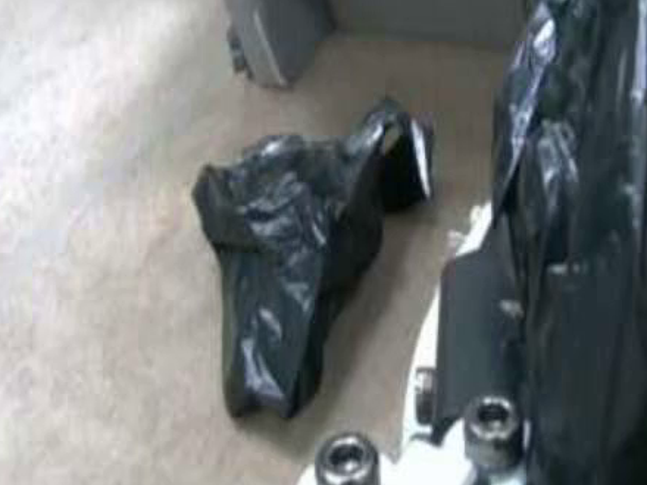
(1) What depth would a depth sensor at the camera report for the surface at column 328, row 174, in inches?
Solution: 23.9 in
(2) Estimate the distance that separates the surface at column 321, row 244 and the surface at column 194, row 172. Give it in inches.
Solution: 12.7 in
(3) What distance is the surface at column 321, row 244 from the camera at, in inches?
Solution: 22.6 in
